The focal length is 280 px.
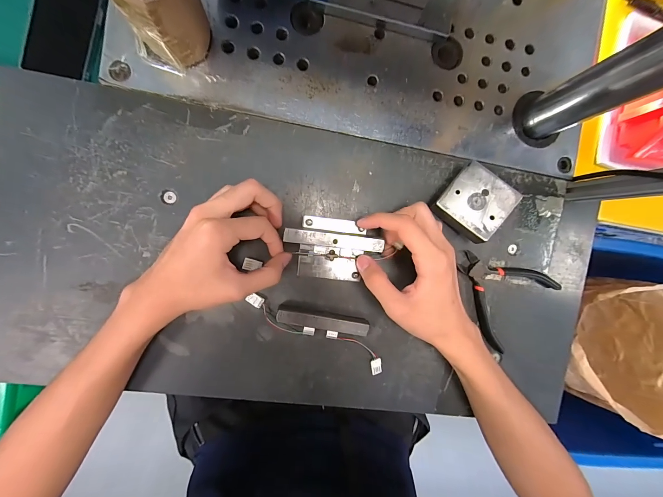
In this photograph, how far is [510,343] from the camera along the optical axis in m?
0.340

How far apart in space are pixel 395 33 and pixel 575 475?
508mm

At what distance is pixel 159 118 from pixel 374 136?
21.7cm

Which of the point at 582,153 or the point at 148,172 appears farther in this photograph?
the point at 582,153

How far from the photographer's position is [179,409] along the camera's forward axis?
0.464 m

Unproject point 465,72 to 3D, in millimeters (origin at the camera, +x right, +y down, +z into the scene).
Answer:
(149, -196, 314)

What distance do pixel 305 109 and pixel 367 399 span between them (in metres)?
0.325

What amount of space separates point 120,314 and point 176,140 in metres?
0.171

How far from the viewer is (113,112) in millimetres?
272

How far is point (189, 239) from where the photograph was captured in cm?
22.7

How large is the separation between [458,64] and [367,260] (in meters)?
0.245

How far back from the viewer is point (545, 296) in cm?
33.8

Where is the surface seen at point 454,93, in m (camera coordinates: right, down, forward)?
(0.137, -0.172, 0.313)

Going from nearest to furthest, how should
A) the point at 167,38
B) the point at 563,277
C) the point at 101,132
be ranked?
the point at 167,38 < the point at 101,132 < the point at 563,277

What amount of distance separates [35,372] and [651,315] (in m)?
1.149

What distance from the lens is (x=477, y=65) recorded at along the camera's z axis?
31.6 centimetres

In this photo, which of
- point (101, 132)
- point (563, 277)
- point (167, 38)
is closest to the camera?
point (167, 38)

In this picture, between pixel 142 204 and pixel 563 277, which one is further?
pixel 563 277

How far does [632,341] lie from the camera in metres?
0.754

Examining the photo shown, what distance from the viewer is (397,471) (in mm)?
386

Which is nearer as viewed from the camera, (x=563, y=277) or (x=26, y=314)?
(x=26, y=314)

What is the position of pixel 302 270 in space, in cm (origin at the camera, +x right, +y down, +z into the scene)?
(-2.9, 2.2, 27.9)

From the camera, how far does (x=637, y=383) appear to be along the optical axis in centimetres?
74.8
